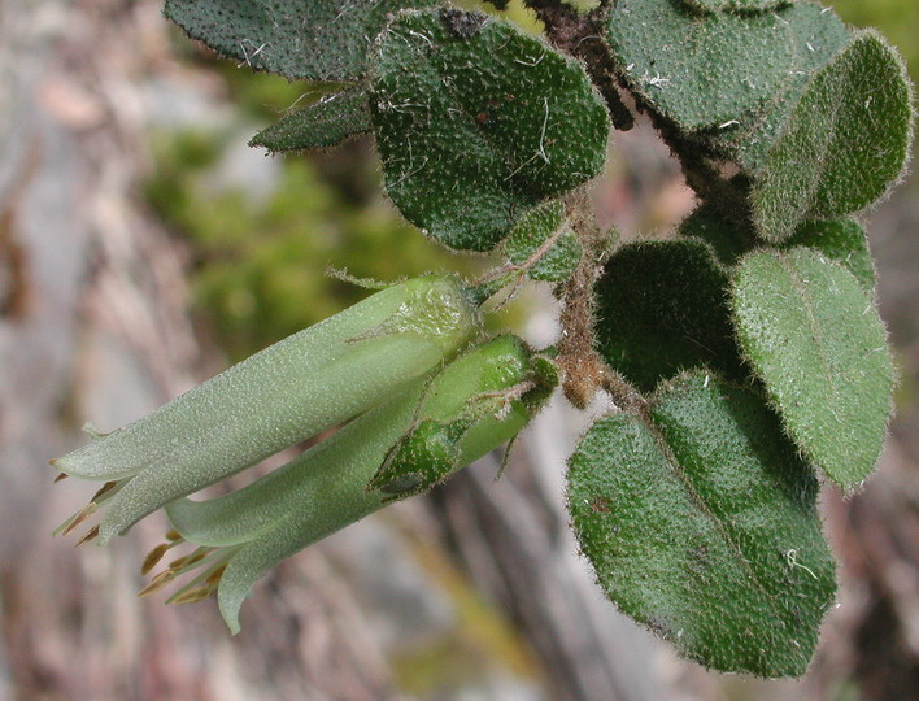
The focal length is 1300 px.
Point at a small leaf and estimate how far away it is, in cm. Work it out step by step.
Pixel: (706, 528)
Edges: (628, 414), (800, 674)
Apparent size = sqrt((800 - 628)^2 + (674 - 414)^2) = 312 px
Actual size: about 2.1 cm
Distance = focal length * actual size / apparent size = 1300 * 2.1 / 312 = 8.8 cm
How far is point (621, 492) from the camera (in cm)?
8.8
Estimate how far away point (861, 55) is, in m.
0.086
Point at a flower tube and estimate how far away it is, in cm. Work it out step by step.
Pixel: (275, 400)
Edges: (69, 525), (470, 303)
Apparent size = sqrt((470 - 69)^2 + (525 - 303)^2) = 458 px
Actual size: about 3.1 cm
Distance = focal length * actual size / apparent size = 1300 * 3.1 / 458 = 8.8 cm
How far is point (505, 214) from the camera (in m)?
0.089
